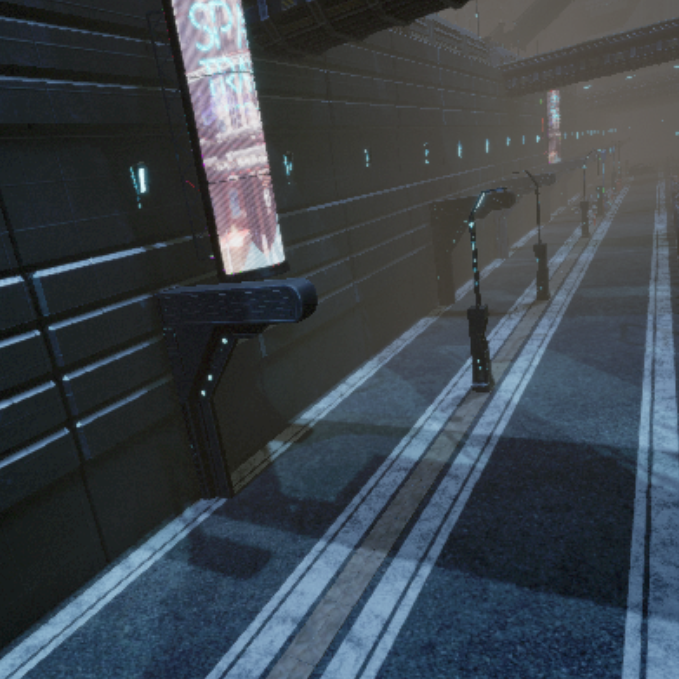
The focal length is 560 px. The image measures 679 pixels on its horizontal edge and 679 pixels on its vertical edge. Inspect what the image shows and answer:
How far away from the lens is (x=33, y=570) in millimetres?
9149

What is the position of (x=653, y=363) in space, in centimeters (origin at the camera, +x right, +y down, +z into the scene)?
(893, 73, 1719)

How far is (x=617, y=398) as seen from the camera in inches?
600

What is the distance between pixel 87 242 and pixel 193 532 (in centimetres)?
632

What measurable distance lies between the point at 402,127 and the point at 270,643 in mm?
21063

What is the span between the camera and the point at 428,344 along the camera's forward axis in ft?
72.2

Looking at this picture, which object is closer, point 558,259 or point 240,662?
point 240,662

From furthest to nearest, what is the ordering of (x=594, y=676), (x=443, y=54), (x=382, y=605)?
1. (x=443, y=54)
2. (x=382, y=605)
3. (x=594, y=676)

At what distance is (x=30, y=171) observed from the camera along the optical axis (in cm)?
919

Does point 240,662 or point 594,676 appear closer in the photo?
point 594,676

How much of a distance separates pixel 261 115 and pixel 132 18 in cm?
445

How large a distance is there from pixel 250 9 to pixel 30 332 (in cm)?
1011

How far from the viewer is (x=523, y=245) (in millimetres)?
41869

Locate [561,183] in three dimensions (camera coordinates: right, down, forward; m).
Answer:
(23.15, -16.52, 62.69)

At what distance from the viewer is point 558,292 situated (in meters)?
27.1

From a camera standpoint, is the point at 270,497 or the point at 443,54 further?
the point at 443,54

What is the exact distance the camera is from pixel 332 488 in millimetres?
12492

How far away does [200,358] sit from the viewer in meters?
11.3

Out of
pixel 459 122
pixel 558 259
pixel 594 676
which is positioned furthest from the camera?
pixel 558 259

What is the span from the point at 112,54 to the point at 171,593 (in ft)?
33.7

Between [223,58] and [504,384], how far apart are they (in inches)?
467

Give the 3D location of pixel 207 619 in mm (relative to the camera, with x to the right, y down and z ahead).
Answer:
(-2219, 4655, 8932)

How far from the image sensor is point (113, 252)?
11.0 metres
